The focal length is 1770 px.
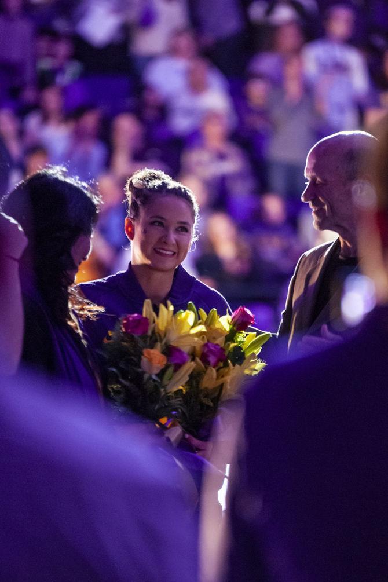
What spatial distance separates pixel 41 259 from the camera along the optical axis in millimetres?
4234

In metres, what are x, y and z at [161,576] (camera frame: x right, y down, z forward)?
(-0.04, 0.36, 2.24)

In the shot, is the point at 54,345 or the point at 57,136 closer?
the point at 54,345

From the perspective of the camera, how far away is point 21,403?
7.68ft

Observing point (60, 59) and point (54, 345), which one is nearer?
point (54, 345)

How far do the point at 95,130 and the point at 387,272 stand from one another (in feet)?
49.2

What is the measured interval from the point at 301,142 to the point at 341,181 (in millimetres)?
11307

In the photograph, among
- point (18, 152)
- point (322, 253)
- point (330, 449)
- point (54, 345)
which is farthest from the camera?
point (18, 152)

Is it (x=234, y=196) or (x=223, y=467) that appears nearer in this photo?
(x=223, y=467)

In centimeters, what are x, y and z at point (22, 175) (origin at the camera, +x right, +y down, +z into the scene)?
(-147, -99, 1519)

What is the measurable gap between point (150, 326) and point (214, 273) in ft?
35.2

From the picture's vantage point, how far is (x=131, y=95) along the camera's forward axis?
17281 mm

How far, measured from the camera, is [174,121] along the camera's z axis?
17.3 metres

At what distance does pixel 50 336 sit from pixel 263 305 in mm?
11469

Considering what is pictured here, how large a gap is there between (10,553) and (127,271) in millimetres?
3847

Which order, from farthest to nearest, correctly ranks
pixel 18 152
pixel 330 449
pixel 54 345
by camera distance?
pixel 18 152, pixel 54 345, pixel 330 449

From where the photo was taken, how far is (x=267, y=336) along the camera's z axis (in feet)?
17.5

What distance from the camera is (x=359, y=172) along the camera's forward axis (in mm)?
5723

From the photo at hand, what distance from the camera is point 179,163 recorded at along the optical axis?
1692 centimetres

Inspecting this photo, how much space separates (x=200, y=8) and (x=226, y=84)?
31.7 inches

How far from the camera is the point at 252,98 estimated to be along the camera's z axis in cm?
1748

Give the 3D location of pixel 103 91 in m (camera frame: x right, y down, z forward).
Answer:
(-0.87, -1.94, 17.16)

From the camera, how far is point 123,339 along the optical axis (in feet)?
15.9
